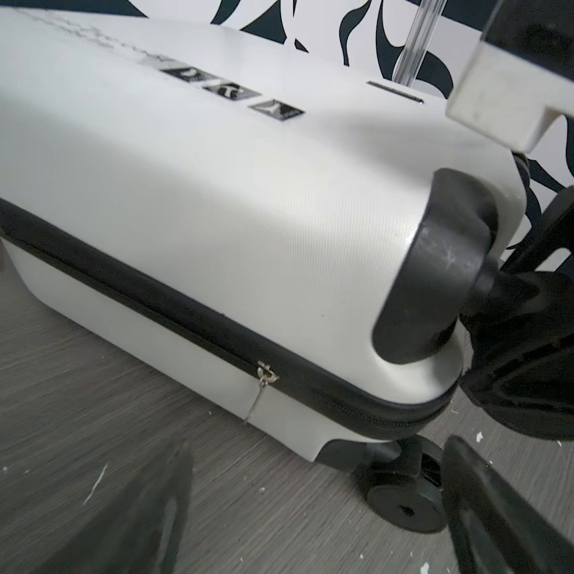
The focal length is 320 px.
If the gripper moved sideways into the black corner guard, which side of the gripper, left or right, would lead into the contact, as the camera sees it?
Right.

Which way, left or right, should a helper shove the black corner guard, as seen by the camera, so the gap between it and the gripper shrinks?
Left.

